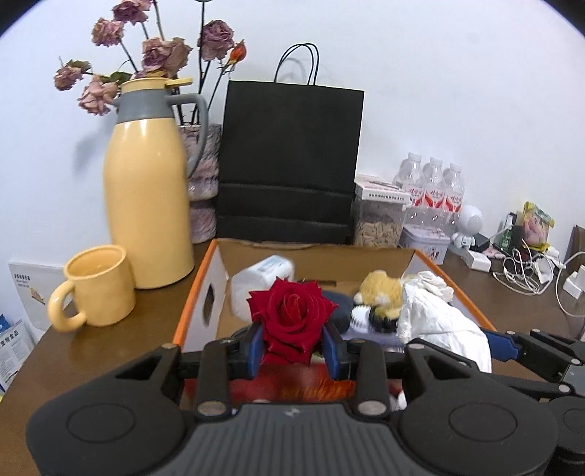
the surface at (430, 246) vs the surface at (363, 249), which is further away
surface at (430, 246)
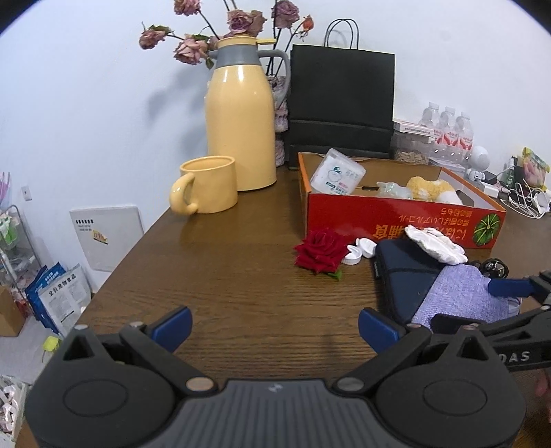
the surface at (284, 109) vs the surface at (258, 327), which is further away
surface at (284, 109)
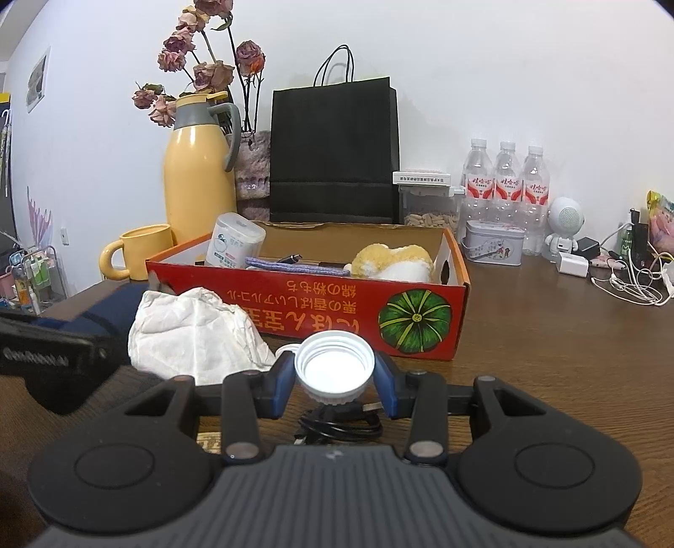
the surface at (217, 182) vs the surface at (585, 390), which is further away
surface at (217, 182)
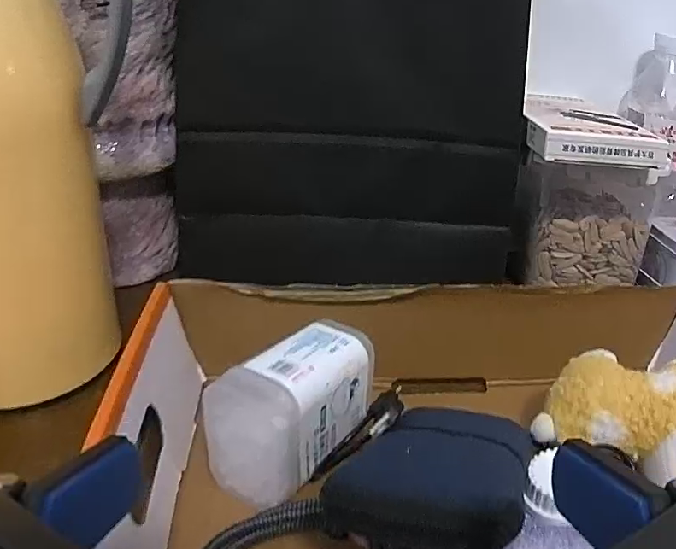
the surface at (619, 298) vs the surface at (469, 158), which is further away
surface at (469, 158)
